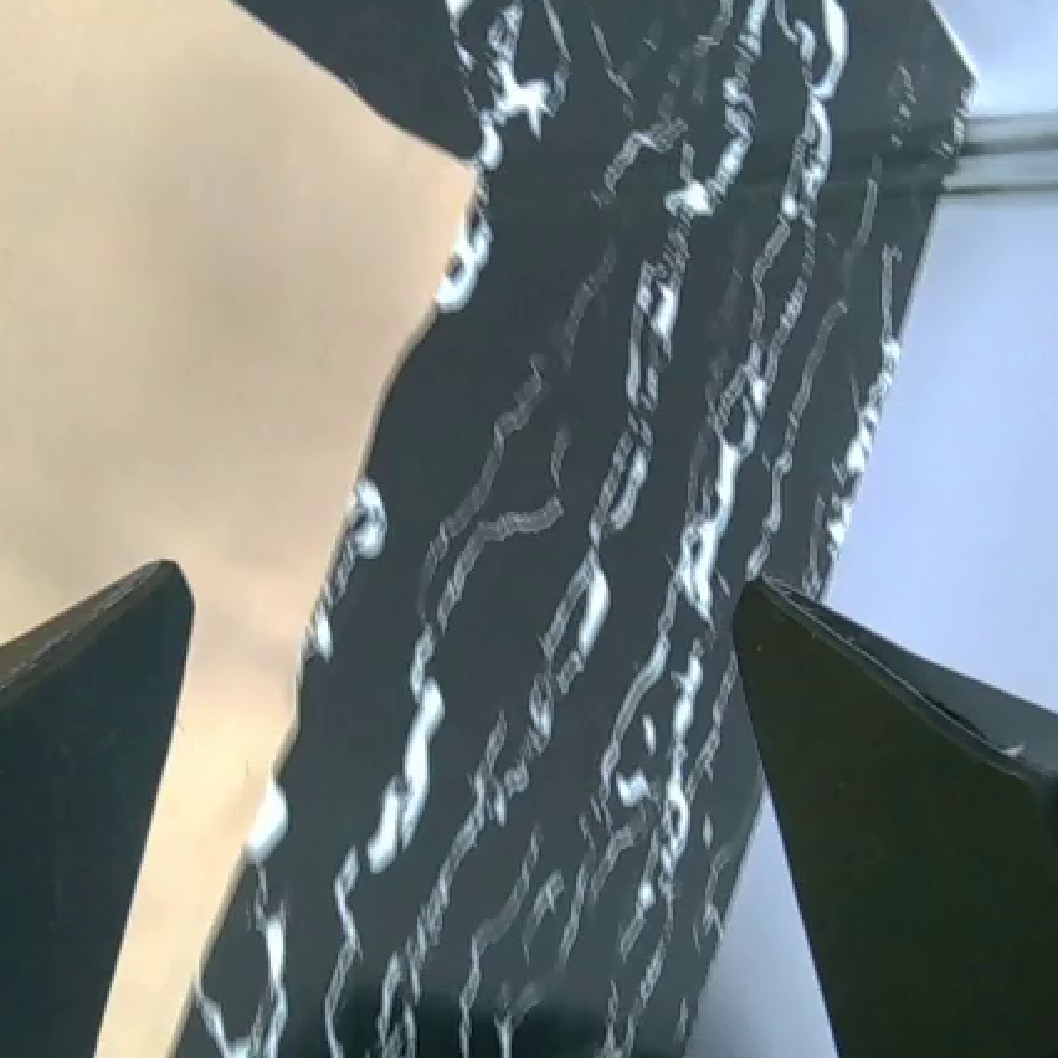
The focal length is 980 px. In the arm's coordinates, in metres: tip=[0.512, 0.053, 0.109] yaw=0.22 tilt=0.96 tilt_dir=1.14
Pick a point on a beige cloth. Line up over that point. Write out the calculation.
Beige cloth: pixel (48, 274)
Spot straight below the gripper: (181, 510)
Gap right in the picture ≈ -0.026 m
Gap up in the picture ≈ 0.052 m
Picture right, in the arm's axes = (cos(yaw), sin(yaw)) = (cos(0.22), sin(0.22)) = (0.976, 0.218)
Picture up, in the arm's axes = (-sin(yaw), cos(yaw)) = (-0.218, 0.976)
Move = gap right × picture right + gap up × picture up = -0.026 × (0.976, 0.218) + 0.052 × (-0.218, 0.976) = (-0.037, 0.045) m
Goal = tip + move = (0.512, 0.053) + (-0.037, 0.045) = (0.475, 0.098) m
Distance to move = √((-0.037)² + 0.045²) = 0.058 m
Lined up already (within 0.02 m)? 0.058 ≥ 0.02, so no
